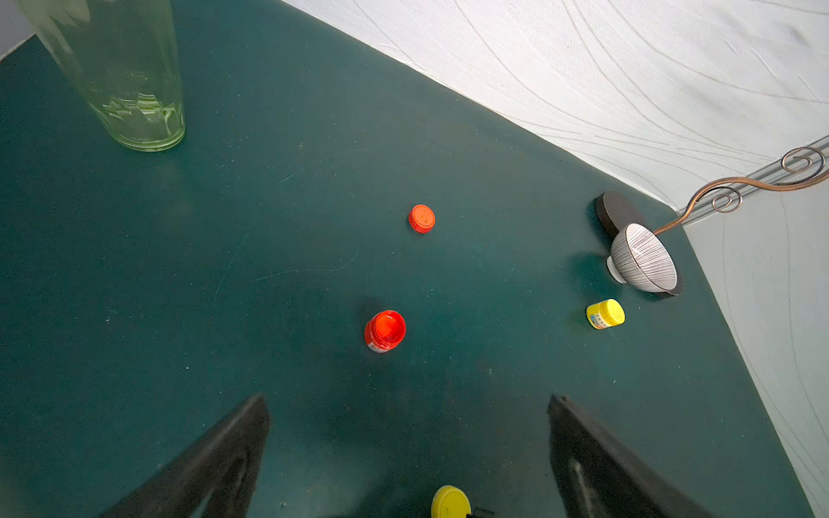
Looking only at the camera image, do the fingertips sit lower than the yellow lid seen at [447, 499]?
No.

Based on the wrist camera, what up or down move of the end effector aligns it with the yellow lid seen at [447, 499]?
It's 191 millimeters down.

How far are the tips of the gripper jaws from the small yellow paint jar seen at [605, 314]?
411 millimeters.

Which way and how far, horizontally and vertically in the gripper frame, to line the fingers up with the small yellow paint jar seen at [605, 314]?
In the tool frame, pointing the fingers straight at the small yellow paint jar seen at [605, 314] calls for a shift of 271 millimeters right and 167 millimeters down.

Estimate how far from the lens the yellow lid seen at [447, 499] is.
The yellow lid seen at [447, 499] sits about 239 millimeters away.

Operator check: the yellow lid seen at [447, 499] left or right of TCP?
Pretty sure it's right.

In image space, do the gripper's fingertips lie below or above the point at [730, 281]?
In the photo, the gripper's fingertips are below the point at [730, 281].

